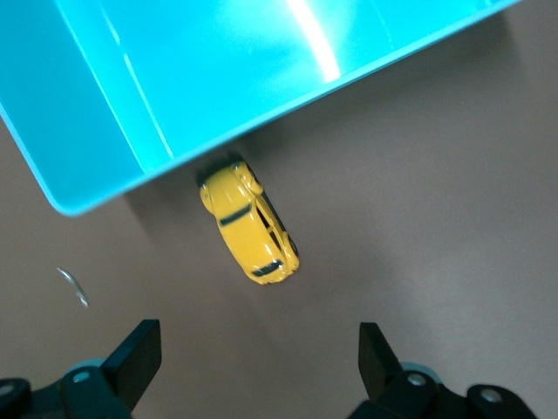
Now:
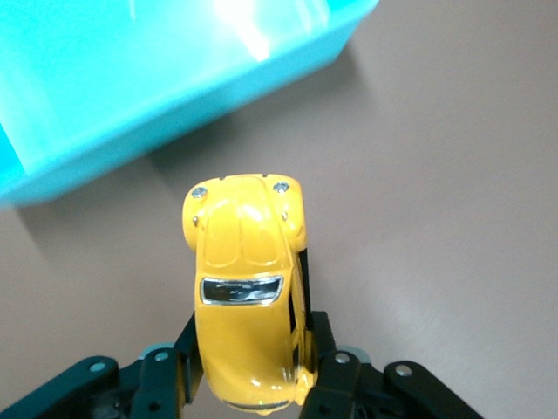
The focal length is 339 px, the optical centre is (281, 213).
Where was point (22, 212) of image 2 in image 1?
[131, 198]
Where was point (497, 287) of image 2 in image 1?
out of view
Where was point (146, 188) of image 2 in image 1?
[257, 174]
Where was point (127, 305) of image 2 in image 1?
[236, 291]
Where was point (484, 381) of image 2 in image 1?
out of view
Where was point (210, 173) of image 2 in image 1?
[327, 159]
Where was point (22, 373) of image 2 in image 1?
hidden
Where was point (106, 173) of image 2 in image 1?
[217, 158]
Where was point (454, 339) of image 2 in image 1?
out of view
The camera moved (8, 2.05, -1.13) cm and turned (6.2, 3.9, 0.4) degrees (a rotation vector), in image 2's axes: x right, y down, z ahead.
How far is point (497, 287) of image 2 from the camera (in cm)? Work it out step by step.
In image 1: out of view, so can't triangulate
Estimated depth ~ 29.9 cm
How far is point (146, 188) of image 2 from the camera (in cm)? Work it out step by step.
In image 1: (257, 174)
Lens distortion: small
Corrected for the turn = (257, 174) rotated by (-6.2, -3.9, -0.4) degrees = (234, 211)
Shift in x = 234 - 146 = 88 px
Pixels from centre = 234 - 281 = -47 px
Depth = (focal length * move right - pixels from centre * move ahead) / shift = (339 * 8 - (-47) * (-1.13)) / 88 = (2712 - 53.11) / 88 = 2658.89 / 88 = 30.2 cm
